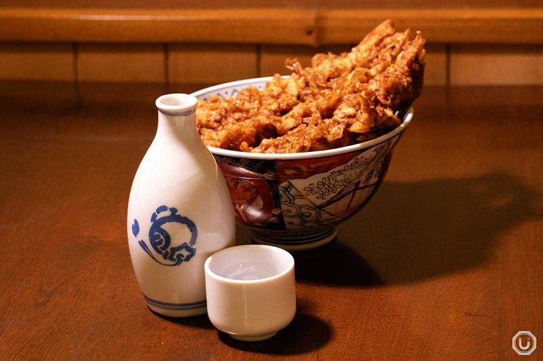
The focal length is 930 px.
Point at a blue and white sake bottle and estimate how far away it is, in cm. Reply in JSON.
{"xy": [178, 212], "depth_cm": 57.2}
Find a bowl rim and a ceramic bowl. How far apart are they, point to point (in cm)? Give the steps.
Bowl rim: at (301, 155), depth: about 61.0 cm
Ceramic bowl: at (302, 182), depth: about 63.1 cm
Difference across the image: about 1.8 cm
Depth difference = 63.1 - 61.0 = 2.1 cm
Total distance = sqrt(difference across the image^2 + depth difference^2) = sqrt(1.8^2 + 2.1^2) = 2.8 cm
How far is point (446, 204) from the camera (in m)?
0.754
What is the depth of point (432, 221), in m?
0.725
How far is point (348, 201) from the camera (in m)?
0.659
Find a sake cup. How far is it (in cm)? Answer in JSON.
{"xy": [250, 291], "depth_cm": 55.5}
